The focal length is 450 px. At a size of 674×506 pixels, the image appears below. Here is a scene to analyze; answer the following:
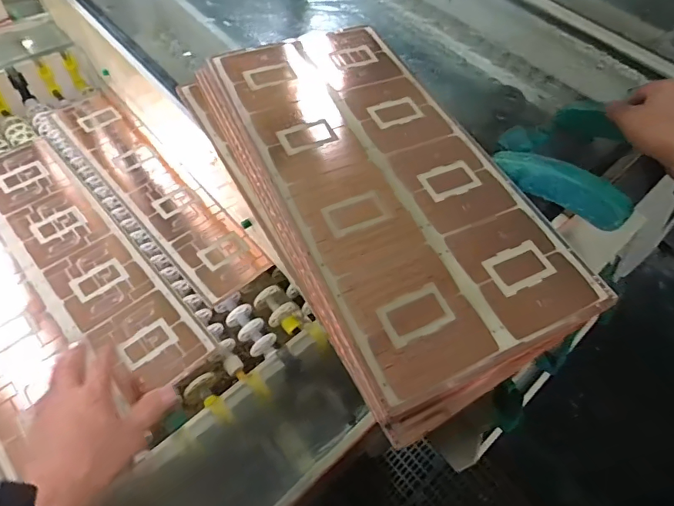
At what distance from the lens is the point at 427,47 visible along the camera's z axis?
0.74m

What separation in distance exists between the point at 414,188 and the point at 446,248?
0.08 metres

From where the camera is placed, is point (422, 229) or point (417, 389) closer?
point (417, 389)

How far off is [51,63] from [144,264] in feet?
1.54

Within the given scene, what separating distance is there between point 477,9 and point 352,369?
2.492ft

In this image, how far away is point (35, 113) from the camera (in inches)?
31.94

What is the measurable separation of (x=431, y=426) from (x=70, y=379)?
0.36 meters

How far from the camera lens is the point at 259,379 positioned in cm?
52.0

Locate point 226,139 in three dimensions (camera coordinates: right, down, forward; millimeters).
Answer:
(-130, -136, 533)

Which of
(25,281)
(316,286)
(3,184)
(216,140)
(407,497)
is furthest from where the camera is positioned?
(407,497)

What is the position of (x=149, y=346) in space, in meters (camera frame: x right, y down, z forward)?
(-0.232, 0.115, 0.576)

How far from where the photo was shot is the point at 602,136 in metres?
0.55

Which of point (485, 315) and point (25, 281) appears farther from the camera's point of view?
point (25, 281)

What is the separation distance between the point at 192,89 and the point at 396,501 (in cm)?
129.7

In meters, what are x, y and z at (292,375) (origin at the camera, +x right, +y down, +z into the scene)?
(-0.052, 0.142, 0.540)

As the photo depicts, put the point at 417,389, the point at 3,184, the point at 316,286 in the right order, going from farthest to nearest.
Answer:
the point at 3,184, the point at 316,286, the point at 417,389

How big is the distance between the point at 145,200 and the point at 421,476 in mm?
1186

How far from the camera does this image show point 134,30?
2.884ft

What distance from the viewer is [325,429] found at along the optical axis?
521mm

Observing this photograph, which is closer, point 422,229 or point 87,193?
point 422,229

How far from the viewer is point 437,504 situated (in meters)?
1.39

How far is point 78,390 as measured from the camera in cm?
45.2

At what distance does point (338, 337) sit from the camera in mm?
398
